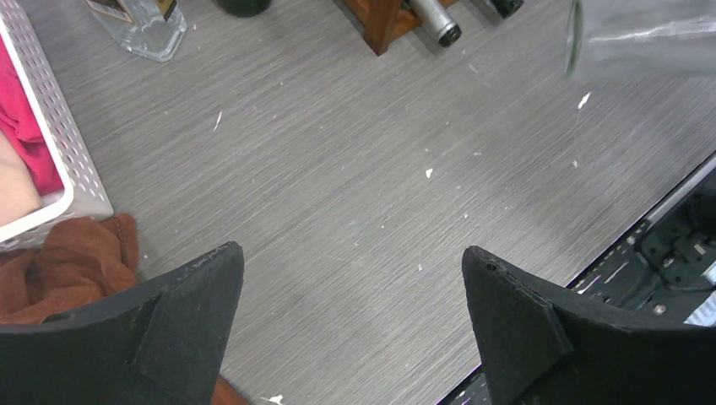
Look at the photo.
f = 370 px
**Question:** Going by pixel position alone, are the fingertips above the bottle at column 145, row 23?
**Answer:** no

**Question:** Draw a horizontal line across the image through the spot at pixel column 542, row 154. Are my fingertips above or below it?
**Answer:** below

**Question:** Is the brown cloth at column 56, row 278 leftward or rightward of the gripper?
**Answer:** left

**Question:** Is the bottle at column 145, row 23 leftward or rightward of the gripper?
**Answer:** left

